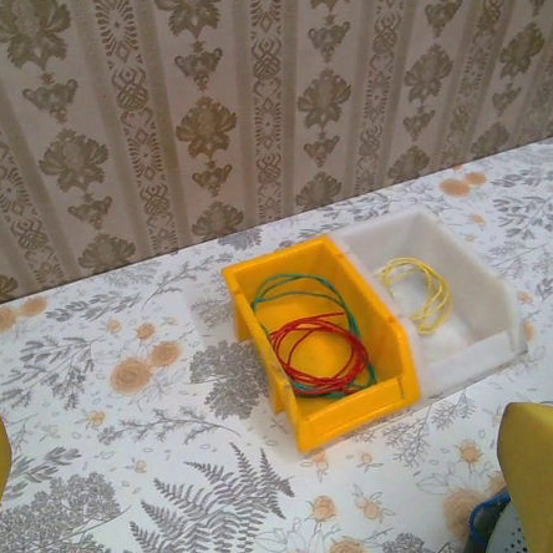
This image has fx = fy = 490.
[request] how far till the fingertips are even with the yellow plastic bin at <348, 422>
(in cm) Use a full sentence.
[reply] The fingertips would draw even with the yellow plastic bin at <348, 422> after a forward move of 24.1 centimeters.
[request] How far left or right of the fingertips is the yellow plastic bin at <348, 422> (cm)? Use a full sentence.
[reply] The lateral move that lines the hand up with the yellow plastic bin at <348, 422> is 9.0 centimeters right.
